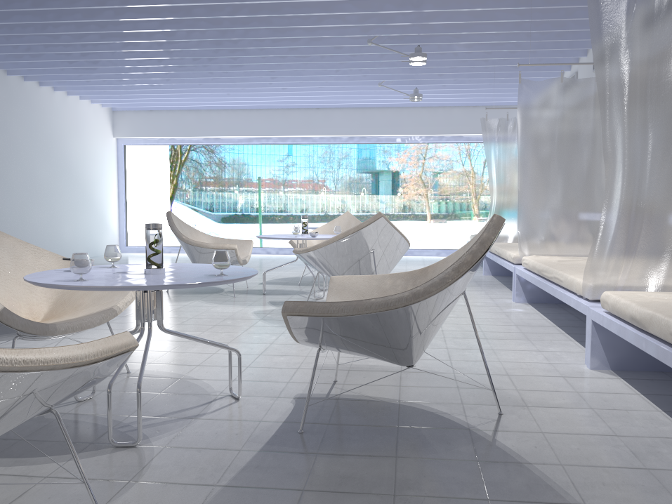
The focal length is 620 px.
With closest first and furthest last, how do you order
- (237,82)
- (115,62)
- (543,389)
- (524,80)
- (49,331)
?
(49,331)
(543,389)
(524,80)
(115,62)
(237,82)

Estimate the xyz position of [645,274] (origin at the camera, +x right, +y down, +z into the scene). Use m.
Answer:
(1.51, 0.11, 3.02)

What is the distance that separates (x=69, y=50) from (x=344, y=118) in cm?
466

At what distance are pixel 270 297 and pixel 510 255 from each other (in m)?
2.16

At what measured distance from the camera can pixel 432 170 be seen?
39.2 ft

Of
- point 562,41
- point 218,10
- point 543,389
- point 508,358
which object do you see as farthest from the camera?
point 562,41

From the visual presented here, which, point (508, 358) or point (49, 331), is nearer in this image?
point (49, 331)

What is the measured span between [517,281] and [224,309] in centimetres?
241

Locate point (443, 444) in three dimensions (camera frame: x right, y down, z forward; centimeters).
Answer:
(35, 64, 204)

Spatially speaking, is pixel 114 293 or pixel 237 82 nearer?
pixel 114 293

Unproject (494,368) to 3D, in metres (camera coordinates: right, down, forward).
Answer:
(0.78, 0.57, 3.04)

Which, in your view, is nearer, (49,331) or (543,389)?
(49,331)

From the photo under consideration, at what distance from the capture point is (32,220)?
8.51 metres

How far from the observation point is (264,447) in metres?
2.02

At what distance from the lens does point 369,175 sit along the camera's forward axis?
1209 centimetres

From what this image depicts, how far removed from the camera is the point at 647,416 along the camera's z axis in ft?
7.62

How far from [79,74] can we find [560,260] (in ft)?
21.7

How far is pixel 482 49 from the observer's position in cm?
658

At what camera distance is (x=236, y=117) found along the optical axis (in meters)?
10.5

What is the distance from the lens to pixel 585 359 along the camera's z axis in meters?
3.11

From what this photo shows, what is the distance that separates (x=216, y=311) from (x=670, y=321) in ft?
10.9

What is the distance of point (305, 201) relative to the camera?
40.2ft

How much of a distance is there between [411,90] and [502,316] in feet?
17.7
